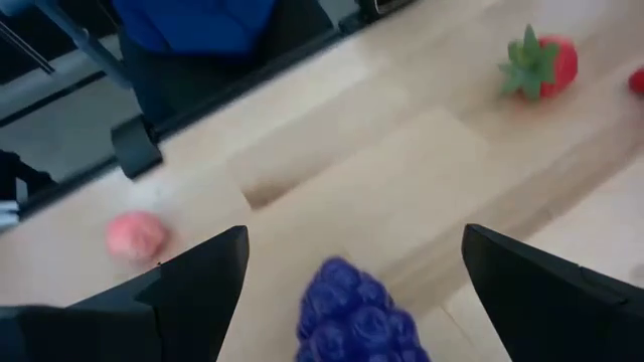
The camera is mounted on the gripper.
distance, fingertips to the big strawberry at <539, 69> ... 14.5 cm
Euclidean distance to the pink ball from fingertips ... 12.3 cm
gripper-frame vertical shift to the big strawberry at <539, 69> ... 5.2 cm up
